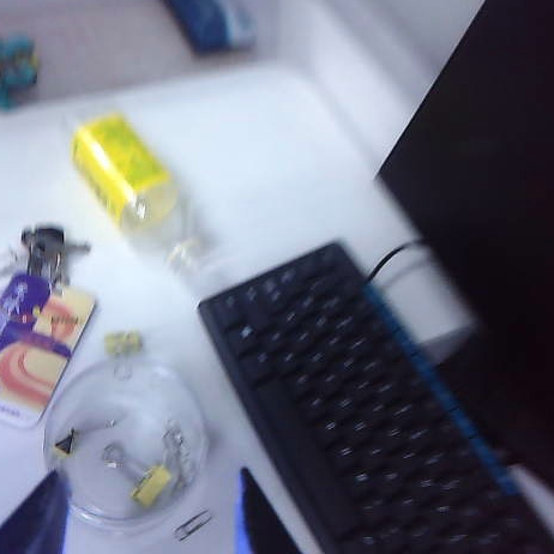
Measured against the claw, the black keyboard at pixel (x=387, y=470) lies right.
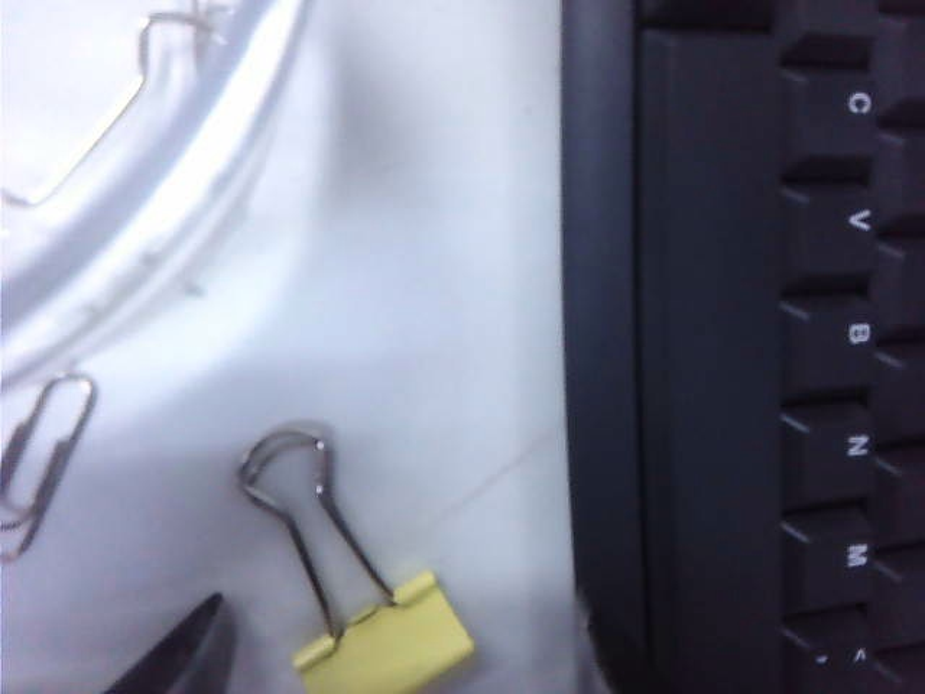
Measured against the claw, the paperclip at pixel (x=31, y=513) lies left.
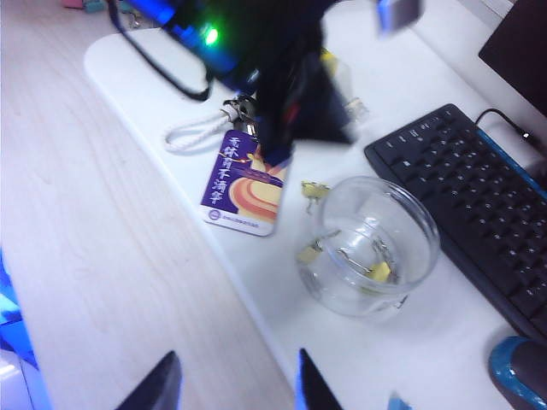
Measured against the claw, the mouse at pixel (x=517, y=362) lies right.
